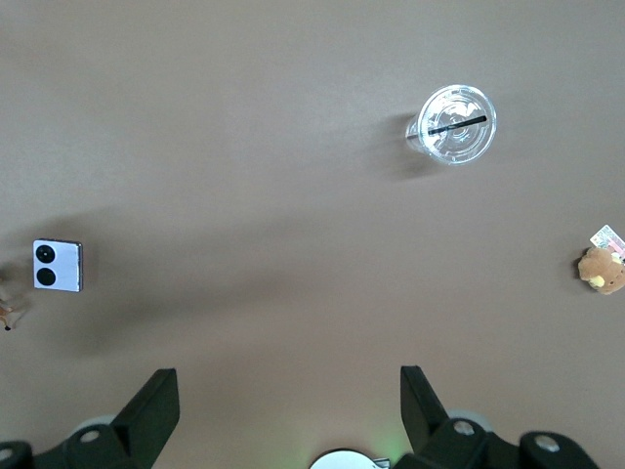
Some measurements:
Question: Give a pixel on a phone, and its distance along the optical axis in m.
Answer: 58,266, 0.62 meters

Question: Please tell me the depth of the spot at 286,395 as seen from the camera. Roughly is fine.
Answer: 0.69 meters

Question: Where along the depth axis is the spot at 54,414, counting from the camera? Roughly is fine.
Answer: 0.70 meters

